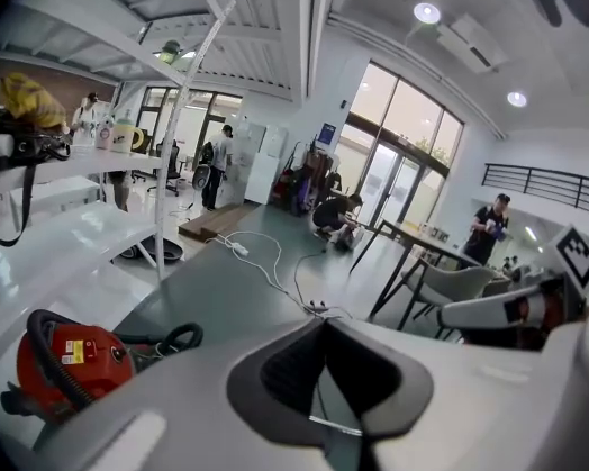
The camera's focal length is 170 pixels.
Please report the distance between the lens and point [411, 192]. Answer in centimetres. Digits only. 409.2
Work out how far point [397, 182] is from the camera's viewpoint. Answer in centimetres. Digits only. 402.6
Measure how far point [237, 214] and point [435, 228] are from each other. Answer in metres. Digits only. 4.075
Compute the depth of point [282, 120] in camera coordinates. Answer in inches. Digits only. 133.3
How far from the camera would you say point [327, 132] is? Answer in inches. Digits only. 134.8
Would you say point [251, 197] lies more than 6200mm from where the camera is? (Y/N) N
